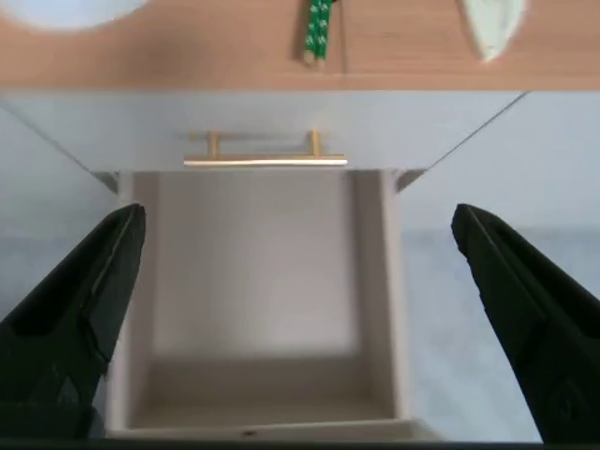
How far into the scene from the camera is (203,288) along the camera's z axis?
614 millimetres

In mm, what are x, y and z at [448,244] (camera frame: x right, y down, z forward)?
(346, 46, 985)

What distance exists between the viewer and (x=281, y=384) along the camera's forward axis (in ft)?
2.027

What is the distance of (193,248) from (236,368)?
0.194 metres

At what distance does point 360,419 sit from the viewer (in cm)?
56.6

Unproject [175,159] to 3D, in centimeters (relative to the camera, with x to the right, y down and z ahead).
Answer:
(-14.1, -7.4, 45.4)

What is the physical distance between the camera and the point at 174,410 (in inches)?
23.32

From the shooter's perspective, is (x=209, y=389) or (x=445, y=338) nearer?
(x=209, y=389)

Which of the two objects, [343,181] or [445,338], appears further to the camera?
[445,338]

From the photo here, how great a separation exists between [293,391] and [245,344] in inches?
3.98

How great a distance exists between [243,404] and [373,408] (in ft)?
0.625

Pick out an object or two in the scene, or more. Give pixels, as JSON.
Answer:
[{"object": "open drawer", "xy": [394, 300]}]

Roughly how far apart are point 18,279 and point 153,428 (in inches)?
23.49

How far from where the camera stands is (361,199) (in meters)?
0.626

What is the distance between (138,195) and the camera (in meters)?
0.544

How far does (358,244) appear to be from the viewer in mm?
631

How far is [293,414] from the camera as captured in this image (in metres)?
0.597
